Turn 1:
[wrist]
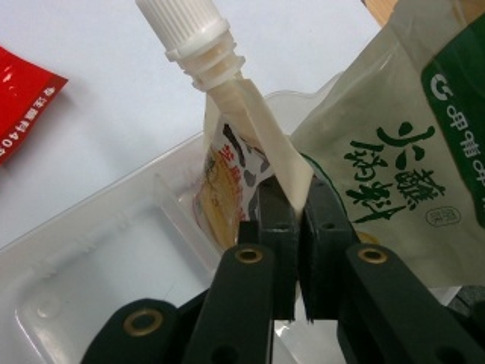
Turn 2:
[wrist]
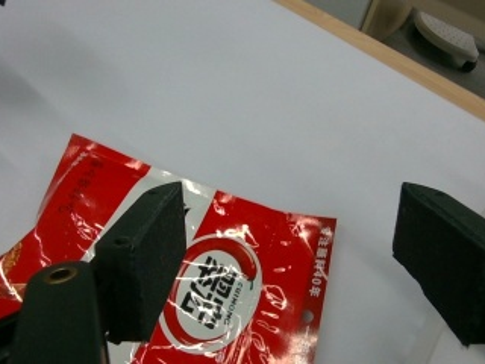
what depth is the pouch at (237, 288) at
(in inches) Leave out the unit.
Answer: 8.9
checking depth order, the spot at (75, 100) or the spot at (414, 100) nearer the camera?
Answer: spot at (75, 100)
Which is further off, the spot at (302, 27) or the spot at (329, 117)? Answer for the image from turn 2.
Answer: spot at (302, 27)
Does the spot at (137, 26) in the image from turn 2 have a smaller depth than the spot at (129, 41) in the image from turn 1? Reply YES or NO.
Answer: NO
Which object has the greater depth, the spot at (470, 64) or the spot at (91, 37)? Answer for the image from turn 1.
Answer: spot at (91, 37)
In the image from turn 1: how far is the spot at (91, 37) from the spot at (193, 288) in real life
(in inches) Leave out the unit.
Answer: 7.7
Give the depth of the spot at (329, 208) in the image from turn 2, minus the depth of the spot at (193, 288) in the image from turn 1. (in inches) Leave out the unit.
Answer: 2.5
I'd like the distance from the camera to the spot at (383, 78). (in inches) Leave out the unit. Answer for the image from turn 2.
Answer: 16.1
